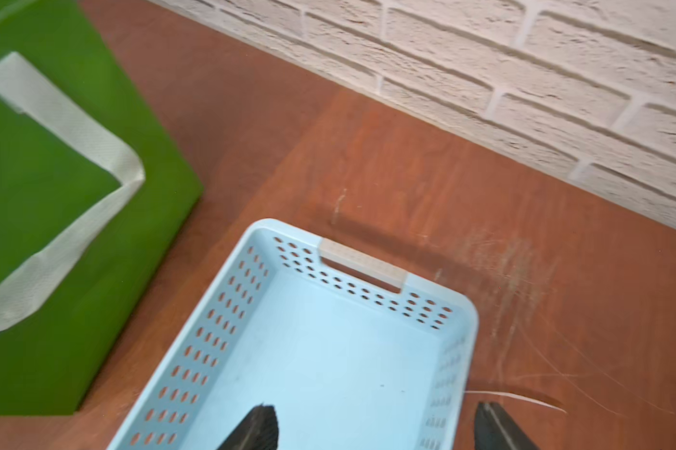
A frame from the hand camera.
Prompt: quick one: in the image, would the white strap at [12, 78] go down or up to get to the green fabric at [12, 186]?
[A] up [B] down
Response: B

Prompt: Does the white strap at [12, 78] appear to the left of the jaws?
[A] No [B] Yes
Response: B

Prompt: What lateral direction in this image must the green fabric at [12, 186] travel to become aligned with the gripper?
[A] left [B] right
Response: B

